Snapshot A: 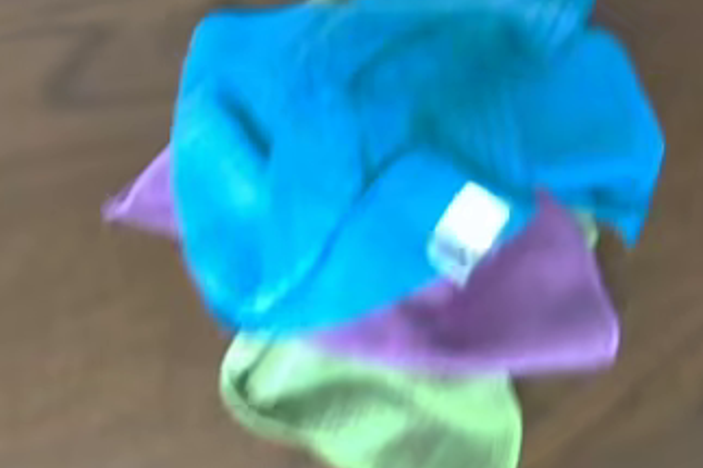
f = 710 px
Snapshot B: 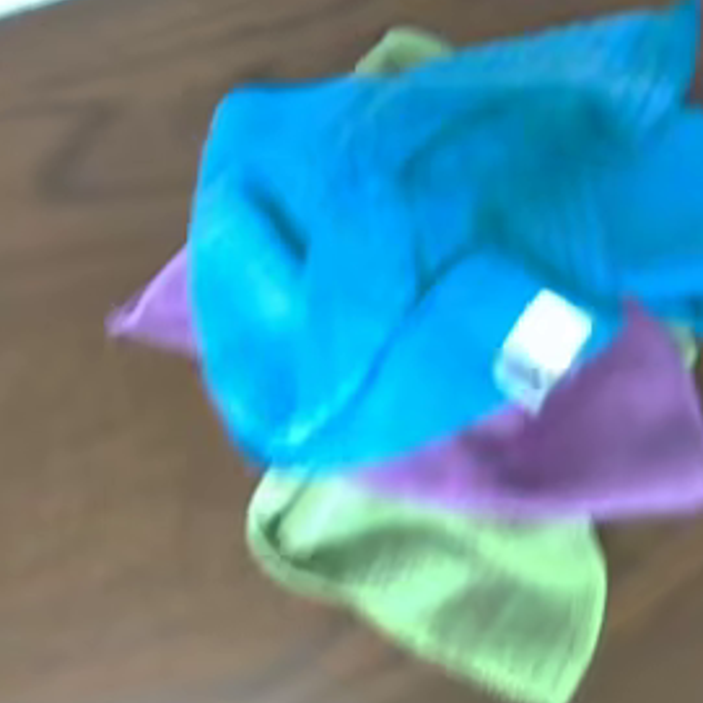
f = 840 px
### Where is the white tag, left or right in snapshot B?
right

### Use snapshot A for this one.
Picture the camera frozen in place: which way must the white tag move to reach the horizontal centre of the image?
left

